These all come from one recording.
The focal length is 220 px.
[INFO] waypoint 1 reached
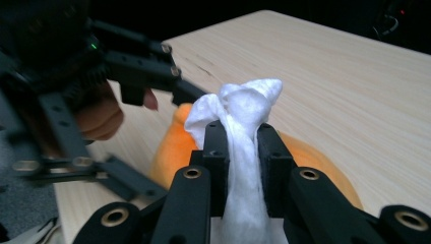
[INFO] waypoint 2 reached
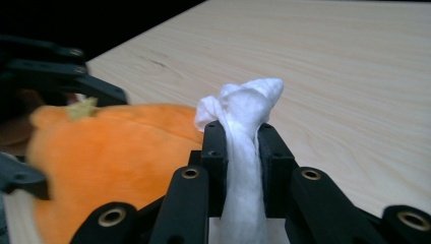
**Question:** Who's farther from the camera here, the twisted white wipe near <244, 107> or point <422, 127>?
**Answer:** Point <422, 127>.

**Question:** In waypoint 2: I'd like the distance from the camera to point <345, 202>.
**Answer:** Approximately 55 mm.

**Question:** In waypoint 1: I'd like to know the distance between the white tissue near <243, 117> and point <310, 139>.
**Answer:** Approximately 199 mm.

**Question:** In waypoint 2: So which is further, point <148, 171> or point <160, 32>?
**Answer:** Point <160, 32>.

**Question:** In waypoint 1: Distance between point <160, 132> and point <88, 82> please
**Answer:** Approximately 151 mm.

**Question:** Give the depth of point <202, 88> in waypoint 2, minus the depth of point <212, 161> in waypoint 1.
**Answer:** 234 mm.

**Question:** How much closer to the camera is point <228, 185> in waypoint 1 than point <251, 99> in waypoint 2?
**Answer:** 23 mm.

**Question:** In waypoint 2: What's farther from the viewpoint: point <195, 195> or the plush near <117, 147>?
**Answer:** The plush near <117, 147>.

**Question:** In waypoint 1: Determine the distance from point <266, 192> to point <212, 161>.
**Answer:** Approximately 22 mm.

